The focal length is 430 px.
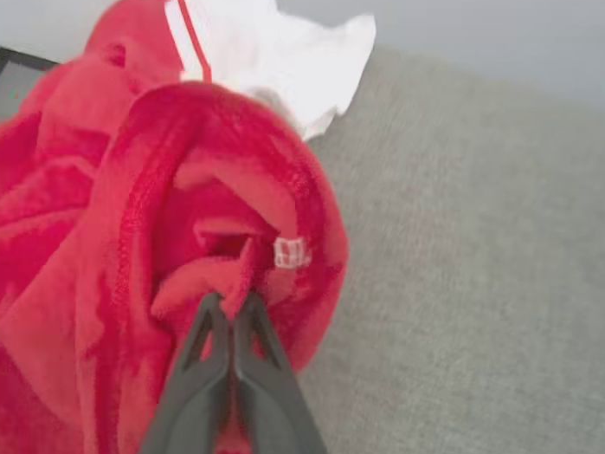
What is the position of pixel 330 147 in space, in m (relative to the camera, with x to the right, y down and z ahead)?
(0.013, -0.041, 0.225)

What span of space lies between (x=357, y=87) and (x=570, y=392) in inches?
6.83

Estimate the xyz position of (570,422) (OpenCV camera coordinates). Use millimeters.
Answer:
(107, 79, 183)

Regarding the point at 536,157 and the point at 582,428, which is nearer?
the point at 582,428

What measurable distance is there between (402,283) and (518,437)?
7.4 centimetres

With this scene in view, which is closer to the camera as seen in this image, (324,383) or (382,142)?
(324,383)

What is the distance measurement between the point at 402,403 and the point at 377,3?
317 mm

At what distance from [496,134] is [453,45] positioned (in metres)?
0.174

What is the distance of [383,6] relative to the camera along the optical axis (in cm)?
36.4

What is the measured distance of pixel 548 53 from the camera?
0.359 m

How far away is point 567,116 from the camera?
0.253 m

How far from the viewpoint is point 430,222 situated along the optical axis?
213mm

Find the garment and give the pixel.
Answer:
(57, 280)

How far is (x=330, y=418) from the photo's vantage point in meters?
0.172

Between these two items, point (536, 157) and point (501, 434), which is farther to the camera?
point (536, 157)

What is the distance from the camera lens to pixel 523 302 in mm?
202

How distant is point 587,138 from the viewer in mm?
248

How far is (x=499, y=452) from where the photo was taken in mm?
175
